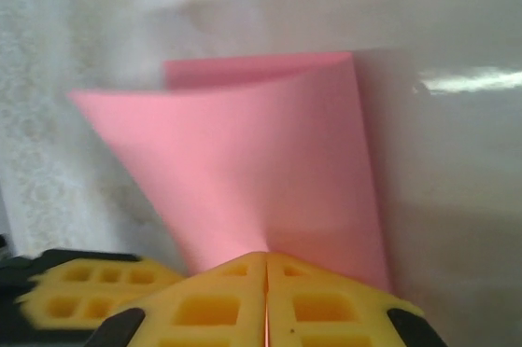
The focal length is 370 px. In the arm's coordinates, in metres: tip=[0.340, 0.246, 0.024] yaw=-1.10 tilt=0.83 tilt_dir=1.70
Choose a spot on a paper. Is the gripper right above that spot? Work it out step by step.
Paper: pixel (277, 175)
Spot straight below the gripper: (294, 255)
Gap right in the picture ≈ -0.003 m
Gap up in the picture ≈ 0.022 m
Picture right, in the arm's axes = (cos(yaw), sin(yaw)) = (cos(-1.10), sin(-1.10)) = (0.454, -0.891)
Picture up, in the arm's axes = (-sin(yaw), cos(yaw)) = (0.891, 0.454)
Move = gap right × picture right + gap up × picture up = -0.003 × (0.454, -0.891) + 0.022 × (0.891, 0.454) = (0.018, 0.013) m
Target = tip + move = (0.340, 0.246) + (0.018, 0.013) = (0.358, 0.259) m
Distance to move = √(0.018² + 0.013²) = 0.022 m
Lined up (within 0.02 m)? 0.022 ≥ 0.02, so no
